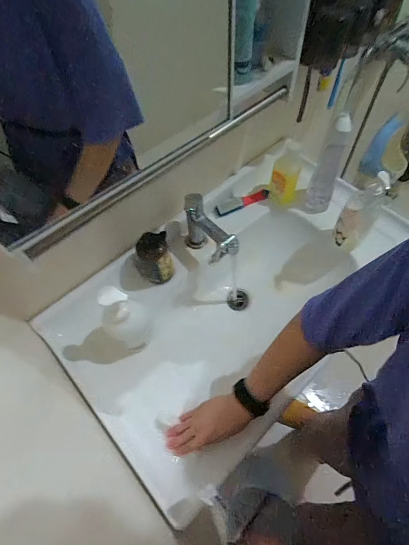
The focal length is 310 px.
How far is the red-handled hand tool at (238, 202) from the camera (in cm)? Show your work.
Edges: (214, 212), (269, 190)
True size across the view ≈ 16.0 cm
Apparent size = √((269 - 214)² + (212 - 190)²) = 59 px
Depth = focal length × true size / apparent size = 310 × 16.0 / 59 = 84.1 cm
